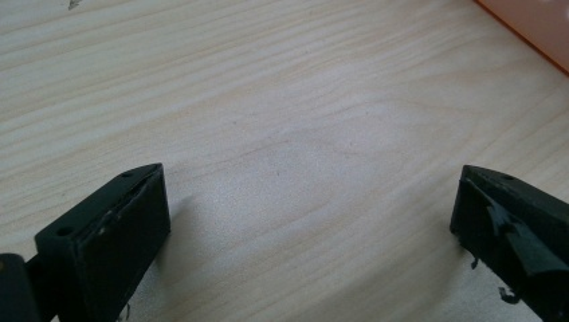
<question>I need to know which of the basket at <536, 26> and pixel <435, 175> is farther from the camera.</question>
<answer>the basket at <536, 26></answer>
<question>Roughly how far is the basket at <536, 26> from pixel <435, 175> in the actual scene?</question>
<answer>approximately 9.0 cm</answer>
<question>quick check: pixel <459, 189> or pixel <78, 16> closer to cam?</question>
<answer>pixel <459, 189></answer>
